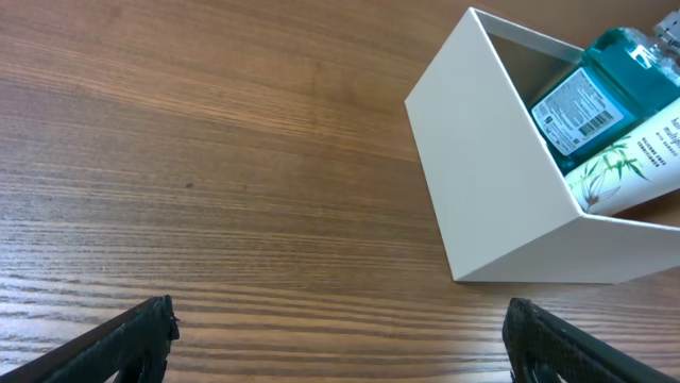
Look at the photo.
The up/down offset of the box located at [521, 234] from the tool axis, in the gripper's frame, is 36 mm down.
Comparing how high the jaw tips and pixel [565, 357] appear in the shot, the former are higher.
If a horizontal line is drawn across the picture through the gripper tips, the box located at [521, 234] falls above it.
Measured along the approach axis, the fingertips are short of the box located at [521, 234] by 95 mm.
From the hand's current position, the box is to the right.
